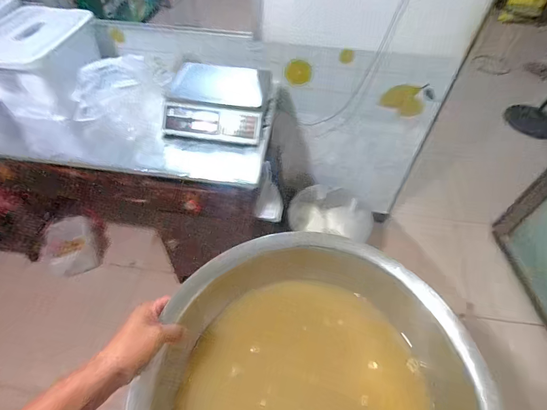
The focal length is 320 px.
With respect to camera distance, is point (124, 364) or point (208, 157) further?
point (208, 157)

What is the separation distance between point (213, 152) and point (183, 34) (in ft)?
1.80

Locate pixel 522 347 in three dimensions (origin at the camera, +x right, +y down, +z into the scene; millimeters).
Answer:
(1129, 647, 1440)

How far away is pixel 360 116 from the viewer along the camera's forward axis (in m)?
1.36

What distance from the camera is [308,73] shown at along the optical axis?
1265mm

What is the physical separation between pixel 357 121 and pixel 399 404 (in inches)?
44.87

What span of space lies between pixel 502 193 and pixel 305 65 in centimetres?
136.2

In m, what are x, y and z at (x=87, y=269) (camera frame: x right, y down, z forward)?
(-0.891, 0.310, 1.521)

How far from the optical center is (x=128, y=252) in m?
1.61

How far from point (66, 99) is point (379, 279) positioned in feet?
3.86

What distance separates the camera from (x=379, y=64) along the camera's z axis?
118.9 centimetres

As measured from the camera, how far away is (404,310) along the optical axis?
561mm

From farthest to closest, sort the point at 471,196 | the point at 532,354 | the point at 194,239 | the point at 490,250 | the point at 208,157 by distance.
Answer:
the point at 471,196, the point at 490,250, the point at 532,354, the point at 194,239, the point at 208,157

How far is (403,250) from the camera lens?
5.748 feet

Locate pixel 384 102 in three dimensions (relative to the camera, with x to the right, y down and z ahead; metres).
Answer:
(0.459, -0.420, 1.309)

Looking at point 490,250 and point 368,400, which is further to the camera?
point 490,250

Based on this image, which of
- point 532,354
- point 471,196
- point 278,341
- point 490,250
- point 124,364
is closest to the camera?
point 124,364

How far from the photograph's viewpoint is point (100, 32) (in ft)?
3.76

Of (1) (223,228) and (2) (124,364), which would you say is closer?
(2) (124,364)

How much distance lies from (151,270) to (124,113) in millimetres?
875

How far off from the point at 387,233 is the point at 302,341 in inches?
55.14

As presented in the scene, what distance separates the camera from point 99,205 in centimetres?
144.0

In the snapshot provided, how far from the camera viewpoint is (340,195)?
1539 millimetres
